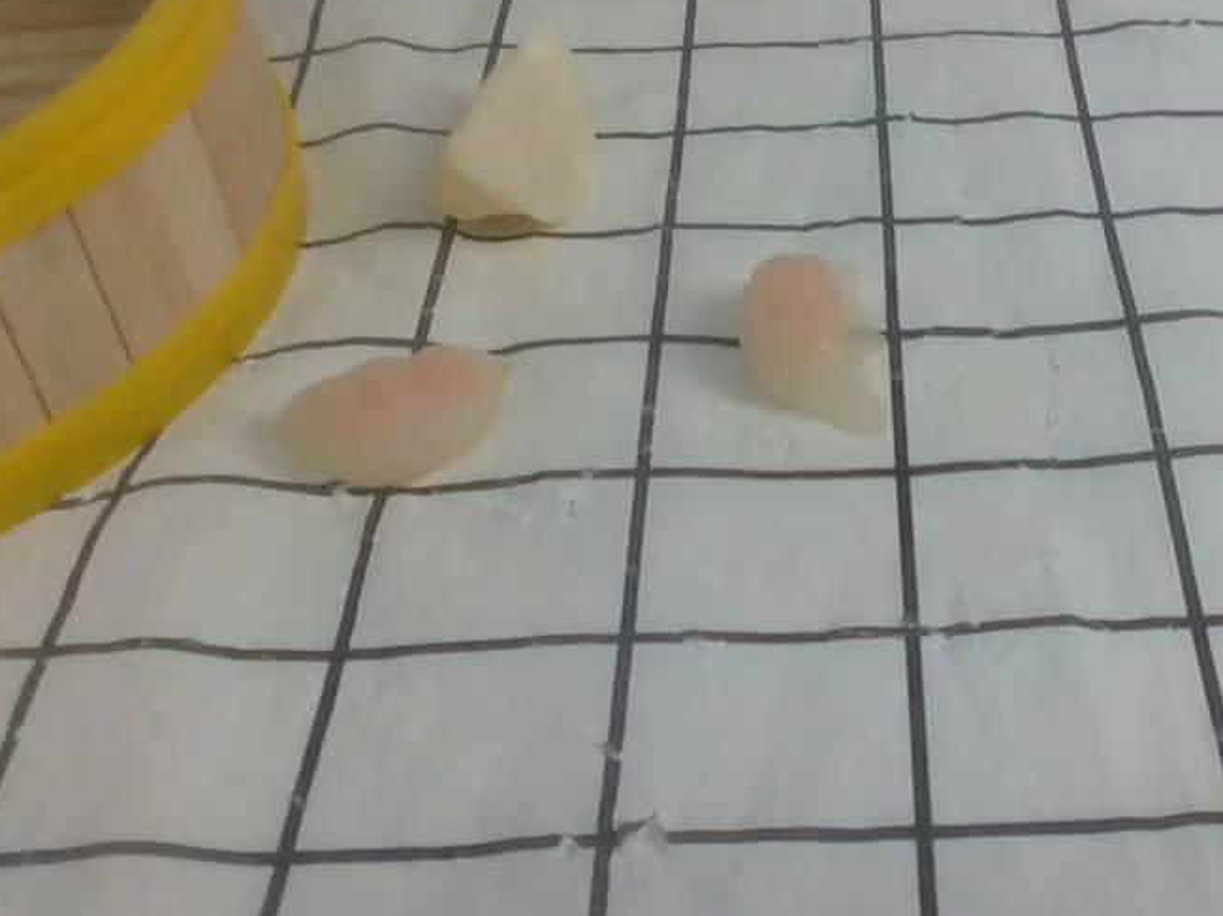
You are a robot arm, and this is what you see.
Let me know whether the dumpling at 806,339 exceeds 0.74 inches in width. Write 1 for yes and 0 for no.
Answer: 1
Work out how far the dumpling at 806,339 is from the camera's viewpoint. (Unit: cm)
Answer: Approx. 33.5 centimetres.
